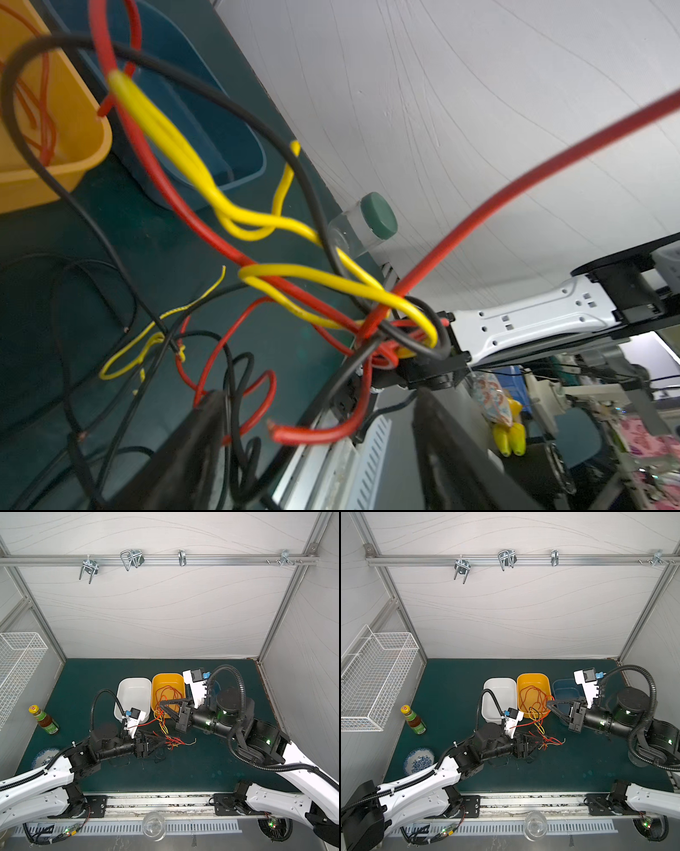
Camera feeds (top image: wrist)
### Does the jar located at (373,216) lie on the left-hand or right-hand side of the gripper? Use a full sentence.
To center on the jar located at (373,216), the arm must translate right.

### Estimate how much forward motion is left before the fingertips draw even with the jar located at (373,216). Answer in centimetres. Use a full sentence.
Moving straight along its axis, the tool tip reaches the level of the jar located at (373,216) after 38.6 cm.

